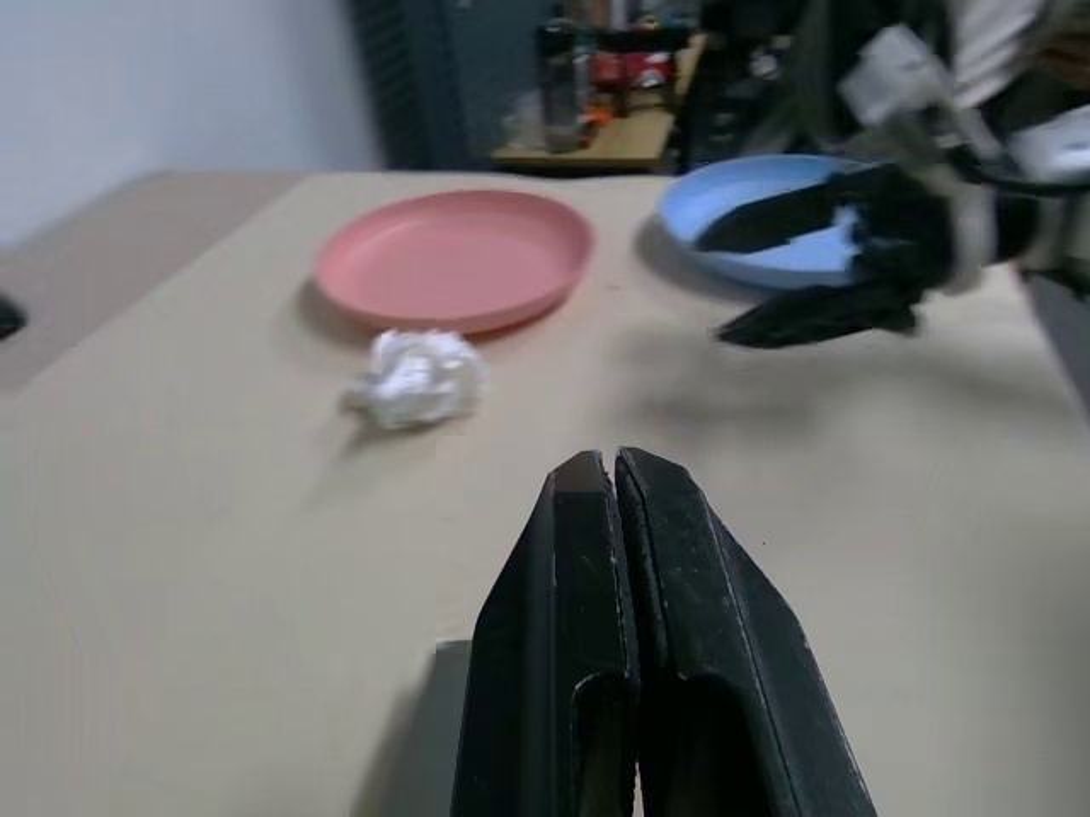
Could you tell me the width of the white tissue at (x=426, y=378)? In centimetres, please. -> 6.6 centimetres
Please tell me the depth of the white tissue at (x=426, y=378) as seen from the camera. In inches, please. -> 12.9 inches
